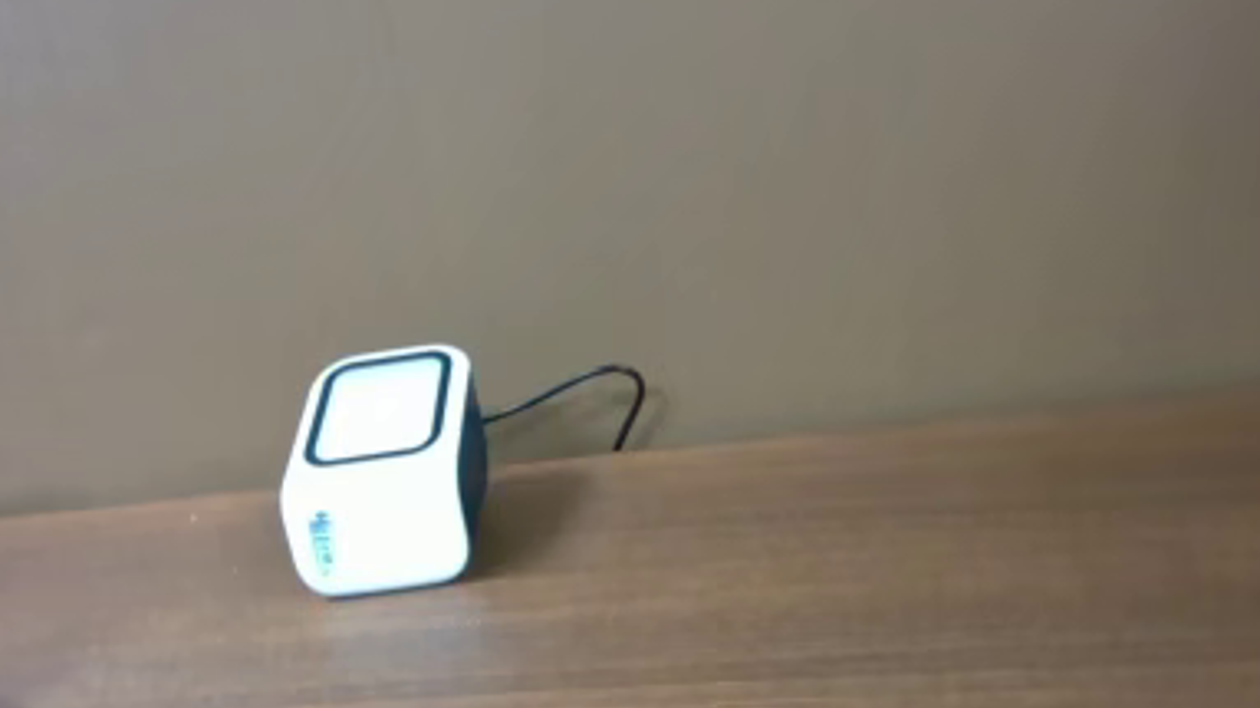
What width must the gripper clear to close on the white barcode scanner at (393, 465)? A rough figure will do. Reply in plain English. The breadth of the white barcode scanner at (393, 465) is about 4 inches.
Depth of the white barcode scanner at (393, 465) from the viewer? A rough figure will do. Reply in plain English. The camera depth at the white barcode scanner at (393, 465) is 20 inches.
